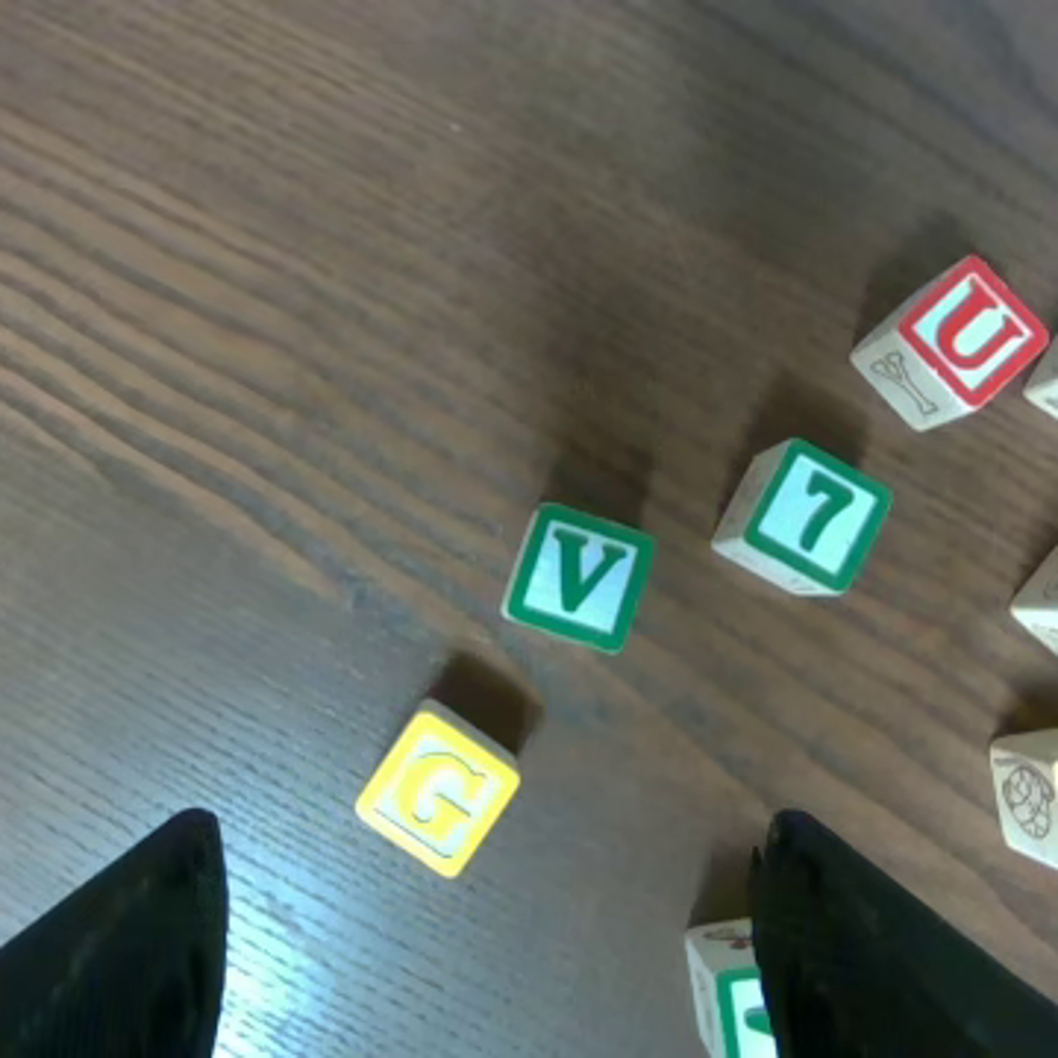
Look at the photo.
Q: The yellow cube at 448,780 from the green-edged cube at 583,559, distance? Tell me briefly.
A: Going straight from the yellow cube at 448,780 to the green-edged cube at 583,559 covers 6.2 centimeters.
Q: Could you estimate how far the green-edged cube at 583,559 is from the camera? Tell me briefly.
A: Relative to the camera, the green-edged cube at 583,559 sits at a depth of 23.3 centimeters.
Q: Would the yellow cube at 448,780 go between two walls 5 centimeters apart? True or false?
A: true
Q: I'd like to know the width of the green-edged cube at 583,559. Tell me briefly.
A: The real width of the green-edged cube at 583,559 is roughly 3.1 centimeters.
